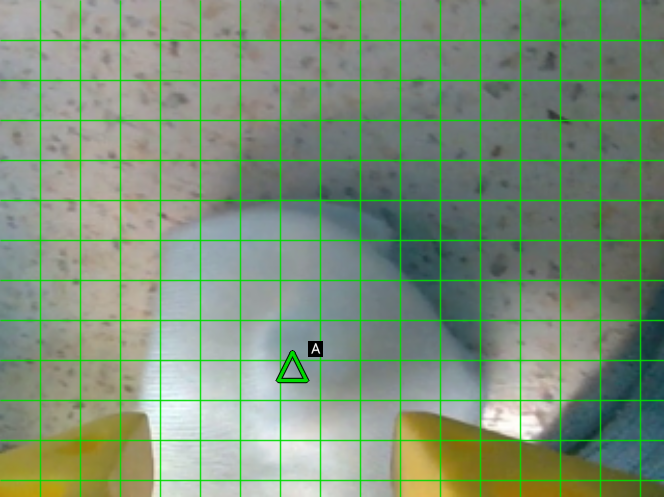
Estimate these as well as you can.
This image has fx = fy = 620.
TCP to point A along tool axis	0.03 m.
